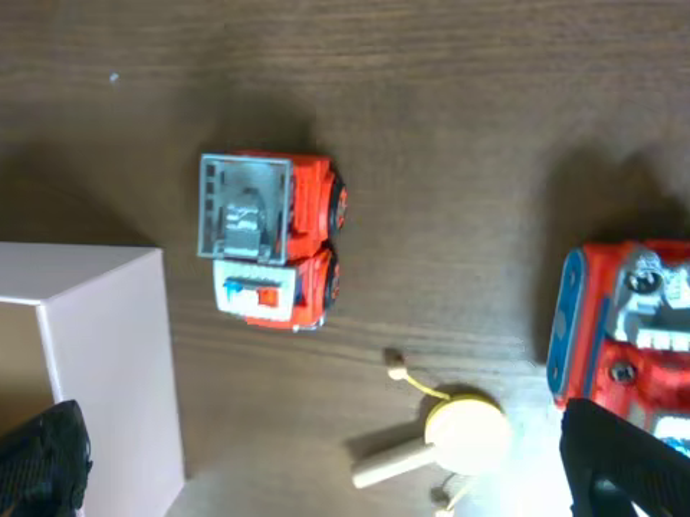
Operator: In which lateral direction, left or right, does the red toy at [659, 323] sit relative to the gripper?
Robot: right
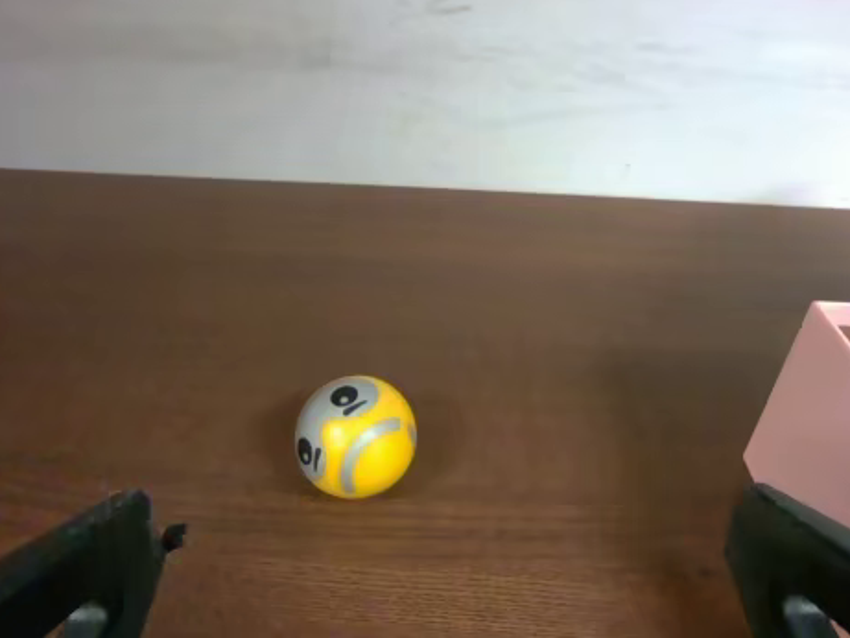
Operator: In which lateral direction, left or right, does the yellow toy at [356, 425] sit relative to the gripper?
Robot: left
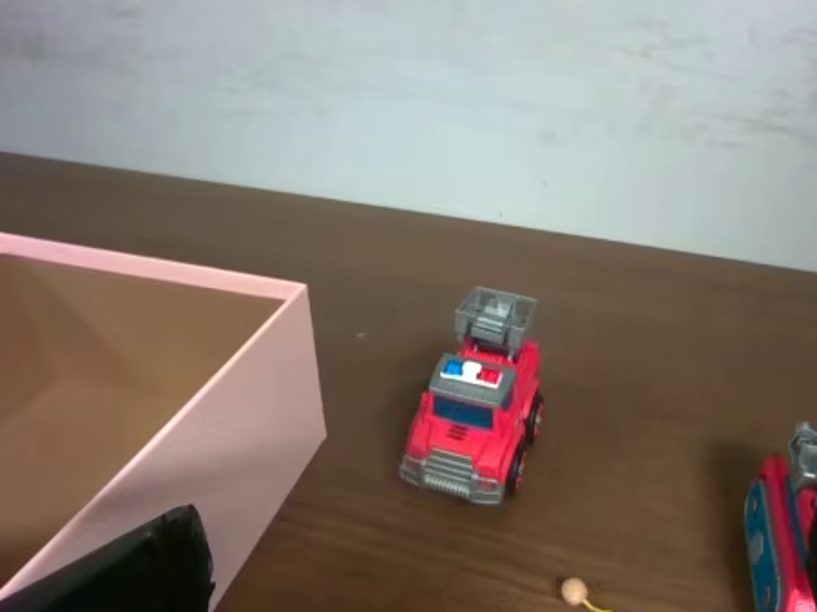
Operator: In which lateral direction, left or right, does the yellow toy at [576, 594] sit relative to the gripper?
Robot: right
